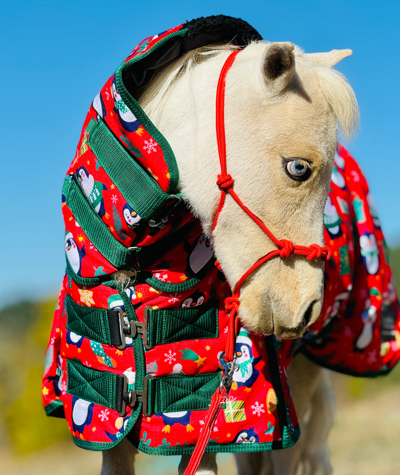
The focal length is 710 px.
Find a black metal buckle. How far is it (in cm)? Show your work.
Location: (134, 328)
Edges: (123, 349), (147, 305)
Size in the image = √((147 − 123)² + (349 − 305)²) = 50 px
Real size ≈ 6.4 cm
Depth = focal length × real size ÷ size in the image = 710 × 6.4 ÷ 50 = 90.9 cm
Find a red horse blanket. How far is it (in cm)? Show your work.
Location: (185, 292)
Edges: (109, 79), (255, 448)
Size in the image = √((255 − 109)² + (448 − 79)²) = 397 px
Real size ≈ 52.9 cm
Depth = focal length × real size ÷ size in the image = 710 × 52.9 ÷ 397 = 94.6 cm
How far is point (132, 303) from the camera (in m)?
0.936
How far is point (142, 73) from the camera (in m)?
0.925
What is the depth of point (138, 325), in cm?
92.5
